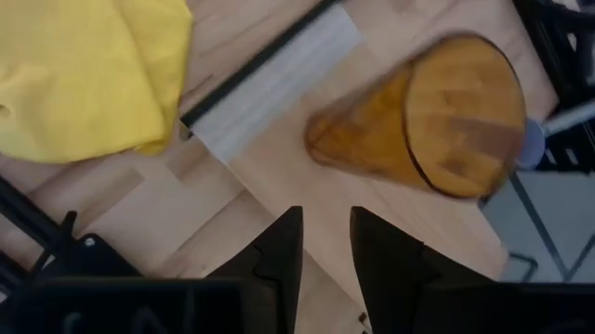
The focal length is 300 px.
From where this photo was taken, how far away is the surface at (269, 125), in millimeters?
282 mm.
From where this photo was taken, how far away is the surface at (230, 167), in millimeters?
272 mm.
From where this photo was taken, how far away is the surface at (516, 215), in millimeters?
2114 mm.
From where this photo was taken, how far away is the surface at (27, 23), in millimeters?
315 mm.
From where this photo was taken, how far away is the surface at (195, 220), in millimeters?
403 mm.
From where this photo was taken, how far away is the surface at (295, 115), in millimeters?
292 mm.
